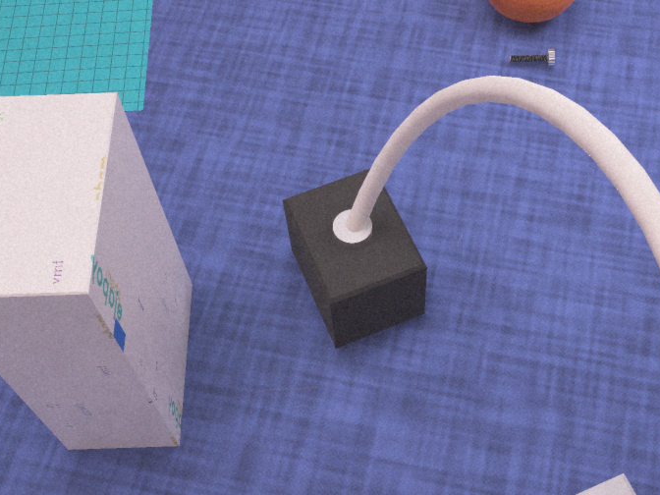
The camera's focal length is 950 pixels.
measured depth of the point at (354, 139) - 24.1 inches
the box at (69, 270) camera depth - 14.5 inches
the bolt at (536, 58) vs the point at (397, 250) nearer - the point at (397, 250)
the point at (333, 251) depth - 19.8 inches
